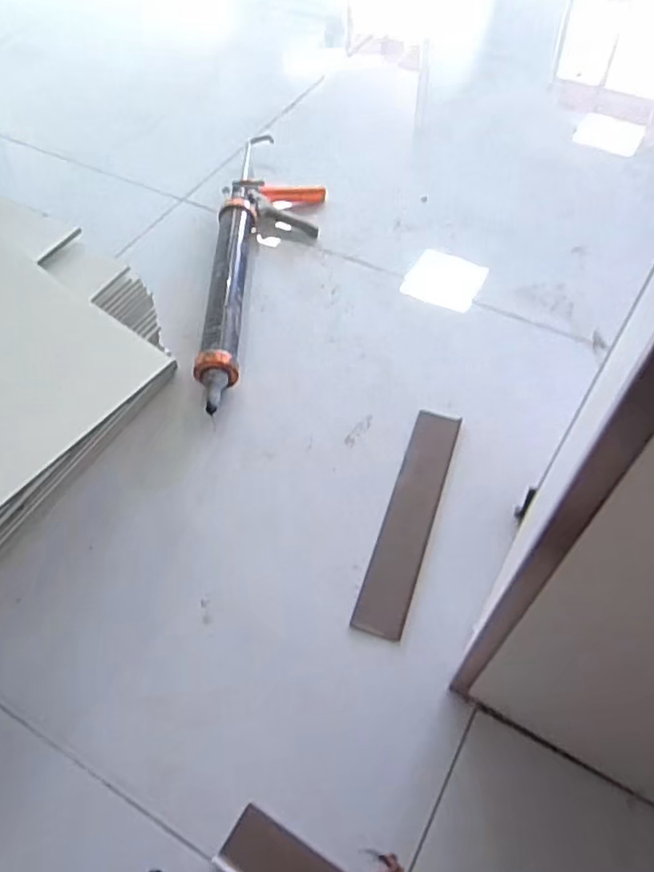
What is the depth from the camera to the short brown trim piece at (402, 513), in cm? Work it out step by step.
Edge pixels: (438, 414), (373, 636)
Actual span across the line of sight ≈ 28.3 cm
Apparent span = √((438 - 373)² + (636 - 414)²) = 231 px
Focal length ≈ 630 px
Depth = focal length × actual span / apparent span = 630 × 28.3 / 231 = 77.2 cm
